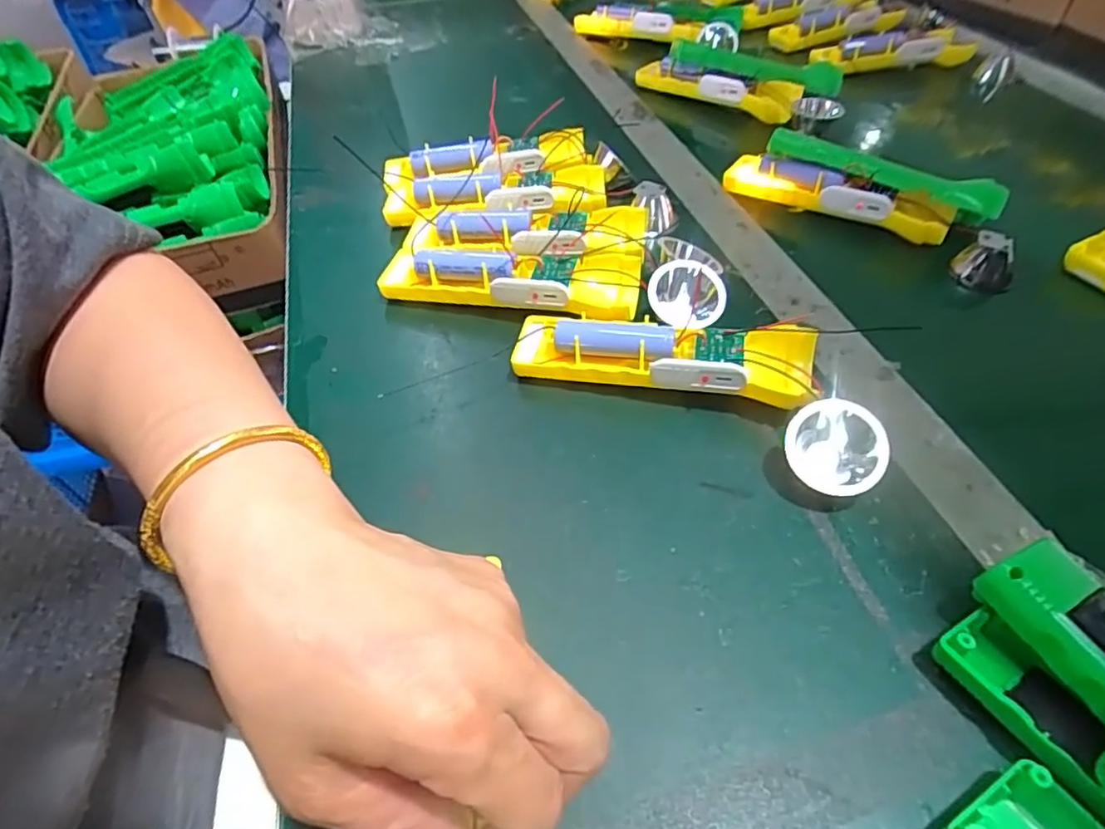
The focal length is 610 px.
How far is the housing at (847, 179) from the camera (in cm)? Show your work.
Endpoints: (737, 159), (992, 220)
True size ≈ 19.6 cm
Size in pixels = √((992 - 737)² + (220 - 159)²) = 262 px
Distance from the camera = focal length · true size / size in pixels = 610 · 19.6 / 262 = 45.6 cm
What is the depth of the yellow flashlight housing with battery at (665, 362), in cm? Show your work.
Endpoints: (509, 358), (814, 366)
True size ≈ 17.1 cm
Size in pixels = √((814 - 509)² + (366 - 358)²) = 305 px
Distance from the camera = focal length · true size / size in pixels = 610 · 17.1 / 305 = 34.2 cm
